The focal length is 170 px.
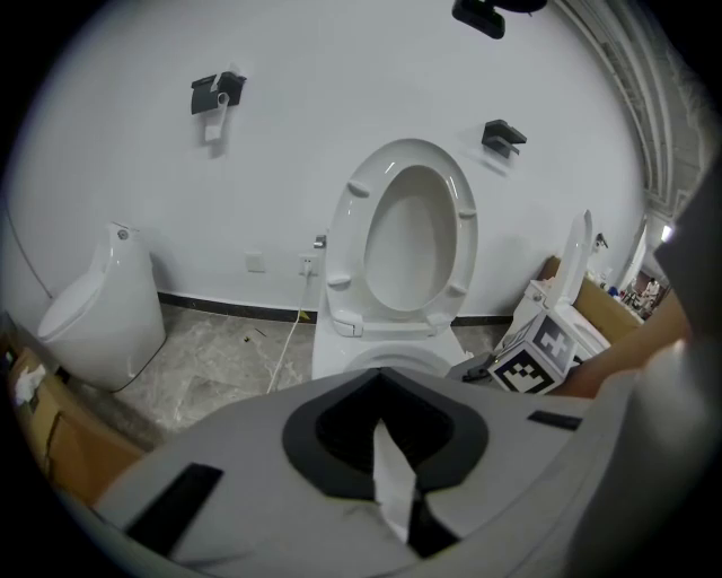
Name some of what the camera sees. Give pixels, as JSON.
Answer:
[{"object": "thin white strip", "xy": [389, 475]}]

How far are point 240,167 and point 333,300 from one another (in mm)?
609

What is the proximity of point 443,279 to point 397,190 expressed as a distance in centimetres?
22.5

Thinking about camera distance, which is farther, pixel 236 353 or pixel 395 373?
pixel 236 353

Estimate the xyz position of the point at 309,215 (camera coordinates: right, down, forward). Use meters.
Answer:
(-0.230, -0.264, 0.593)

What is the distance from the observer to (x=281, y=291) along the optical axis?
2.465ft

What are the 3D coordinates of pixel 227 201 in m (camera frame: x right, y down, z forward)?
(-0.556, -0.324, 0.503)

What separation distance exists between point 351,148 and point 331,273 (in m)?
0.47

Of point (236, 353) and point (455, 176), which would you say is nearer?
point (455, 176)

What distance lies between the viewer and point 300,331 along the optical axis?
2.614ft

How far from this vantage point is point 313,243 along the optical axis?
0.65 meters

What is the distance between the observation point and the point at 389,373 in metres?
0.10

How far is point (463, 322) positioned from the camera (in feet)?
3.45

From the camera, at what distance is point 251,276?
2.251ft

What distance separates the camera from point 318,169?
20.09 inches

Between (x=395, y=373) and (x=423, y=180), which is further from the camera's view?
(x=423, y=180)

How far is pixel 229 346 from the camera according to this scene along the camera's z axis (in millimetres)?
633

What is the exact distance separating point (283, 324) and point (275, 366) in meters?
0.23
